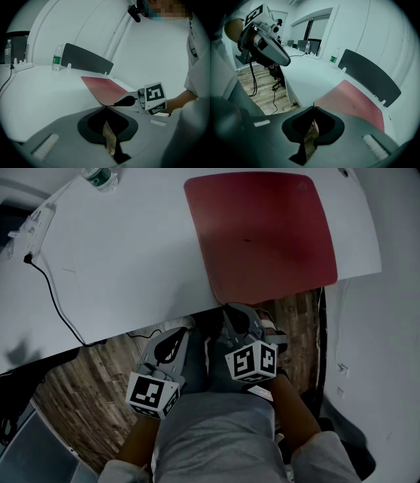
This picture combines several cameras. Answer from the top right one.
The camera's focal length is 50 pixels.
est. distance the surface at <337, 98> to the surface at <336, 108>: 5.4 centimeters
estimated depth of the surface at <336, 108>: 15.6 centimeters
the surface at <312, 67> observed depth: 38.4 centimeters
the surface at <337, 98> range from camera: 19.8 centimeters
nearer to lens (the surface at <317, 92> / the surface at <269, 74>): The surface at <317, 92>
